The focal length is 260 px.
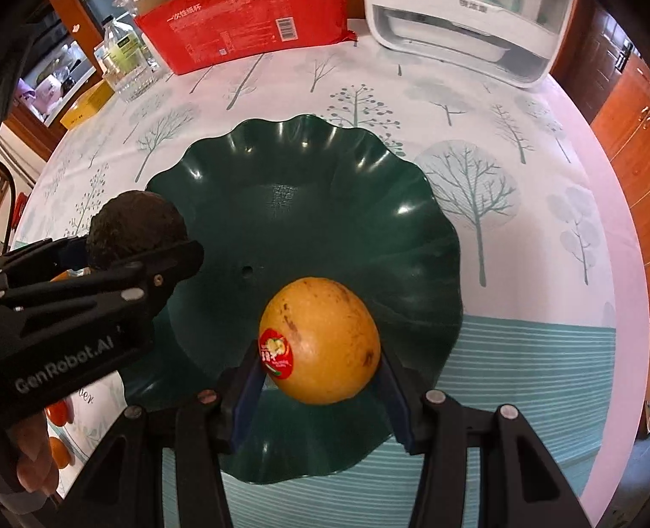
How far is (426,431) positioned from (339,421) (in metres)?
0.062

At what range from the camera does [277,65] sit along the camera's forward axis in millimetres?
257

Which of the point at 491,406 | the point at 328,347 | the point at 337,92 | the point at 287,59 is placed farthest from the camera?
the point at 287,59

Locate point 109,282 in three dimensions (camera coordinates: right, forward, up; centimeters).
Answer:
(-7.1, 6.4, -0.5)

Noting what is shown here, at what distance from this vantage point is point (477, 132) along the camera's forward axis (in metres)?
0.190

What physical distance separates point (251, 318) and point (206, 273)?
0.148ft

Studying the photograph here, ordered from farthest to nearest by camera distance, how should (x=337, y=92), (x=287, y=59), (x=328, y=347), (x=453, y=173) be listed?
(x=287, y=59), (x=337, y=92), (x=453, y=173), (x=328, y=347)

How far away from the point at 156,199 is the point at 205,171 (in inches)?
2.65

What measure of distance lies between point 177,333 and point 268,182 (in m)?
0.122

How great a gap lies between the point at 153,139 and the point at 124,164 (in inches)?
1.88

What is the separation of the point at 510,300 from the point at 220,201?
21.6cm

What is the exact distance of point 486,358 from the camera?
132 millimetres

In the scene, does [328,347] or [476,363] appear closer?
[328,347]

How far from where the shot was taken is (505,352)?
13.1 centimetres

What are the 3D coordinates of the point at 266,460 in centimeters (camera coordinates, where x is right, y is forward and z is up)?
(-3.0, 10.6, -10.3)

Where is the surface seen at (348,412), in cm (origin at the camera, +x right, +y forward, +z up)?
(1.2, 11.3, -7.2)

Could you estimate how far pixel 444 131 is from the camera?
0.631 ft

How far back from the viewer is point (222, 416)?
65 millimetres

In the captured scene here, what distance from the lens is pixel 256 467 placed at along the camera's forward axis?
0.337ft

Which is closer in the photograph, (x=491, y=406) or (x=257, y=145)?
(x=491, y=406)

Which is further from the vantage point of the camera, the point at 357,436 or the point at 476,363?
the point at 476,363

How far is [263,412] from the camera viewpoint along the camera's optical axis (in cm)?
12.6

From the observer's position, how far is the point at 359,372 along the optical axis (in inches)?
3.57
